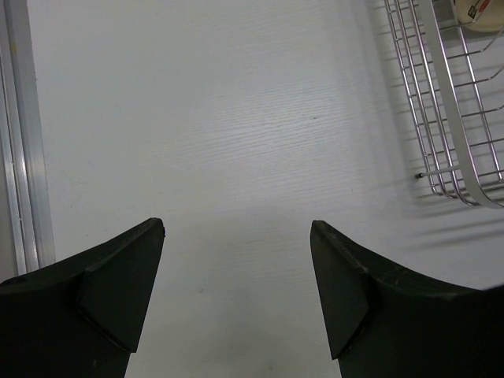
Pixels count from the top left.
The side-to-side move that centers the gripper on the tan plate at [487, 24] is 0.246 meters right.
The tan plate is at a depth of 0.309 meters.
